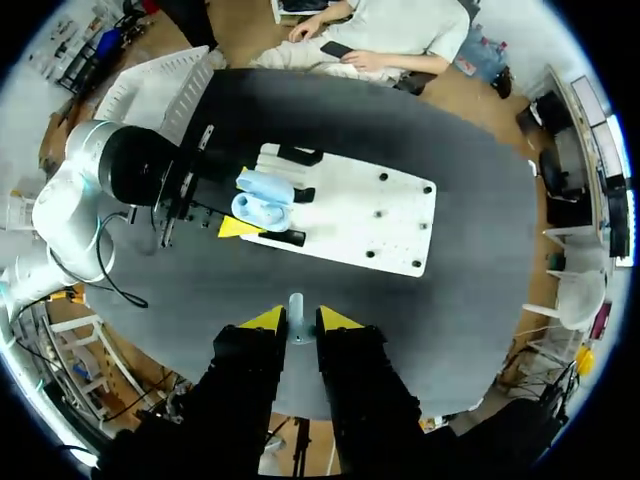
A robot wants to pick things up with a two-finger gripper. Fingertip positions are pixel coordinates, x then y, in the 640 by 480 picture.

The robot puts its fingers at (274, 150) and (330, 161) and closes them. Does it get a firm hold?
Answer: Yes

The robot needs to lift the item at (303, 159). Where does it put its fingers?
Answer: [[297, 171], [304, 147]]

